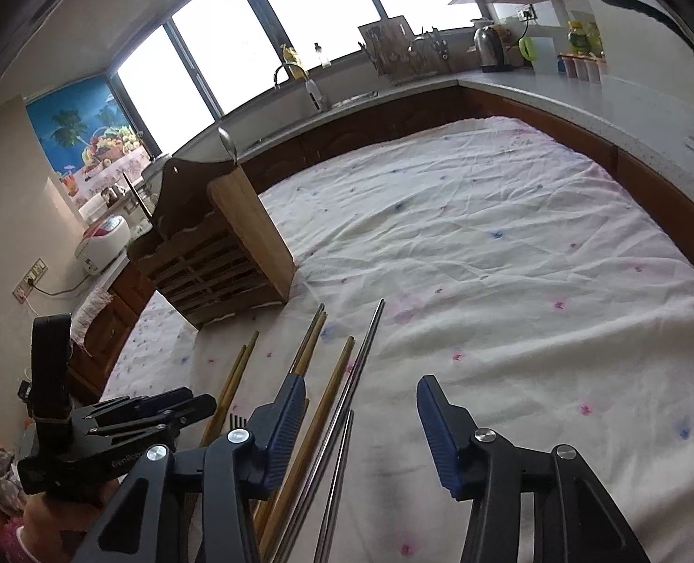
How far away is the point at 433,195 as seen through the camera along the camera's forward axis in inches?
12.80

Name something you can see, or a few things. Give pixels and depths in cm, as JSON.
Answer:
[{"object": "steel chopsticks", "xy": [360, 360], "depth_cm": 19.9}]

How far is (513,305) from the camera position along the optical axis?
0.579 feet

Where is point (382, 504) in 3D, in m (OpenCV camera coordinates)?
(0.018, 0.118, 0.119)

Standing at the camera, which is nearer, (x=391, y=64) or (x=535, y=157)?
(x=535, y=157)

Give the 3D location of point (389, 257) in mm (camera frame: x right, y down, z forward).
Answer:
(40, -23, 271)

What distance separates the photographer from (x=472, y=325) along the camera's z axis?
0.592 ft

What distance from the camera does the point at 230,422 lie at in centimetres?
19.0

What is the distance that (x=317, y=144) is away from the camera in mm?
1193

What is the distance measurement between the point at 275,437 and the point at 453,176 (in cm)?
36.3

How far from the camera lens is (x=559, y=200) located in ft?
0.752

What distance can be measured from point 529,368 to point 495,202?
0.629ft

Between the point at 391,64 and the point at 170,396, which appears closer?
the point at 170,396

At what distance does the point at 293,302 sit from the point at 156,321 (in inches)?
11.80

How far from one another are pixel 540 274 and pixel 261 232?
0.252 meters

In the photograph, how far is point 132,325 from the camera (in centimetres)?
92.1

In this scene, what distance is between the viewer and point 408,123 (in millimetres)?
1086

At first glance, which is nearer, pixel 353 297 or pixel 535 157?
pixel 353 297
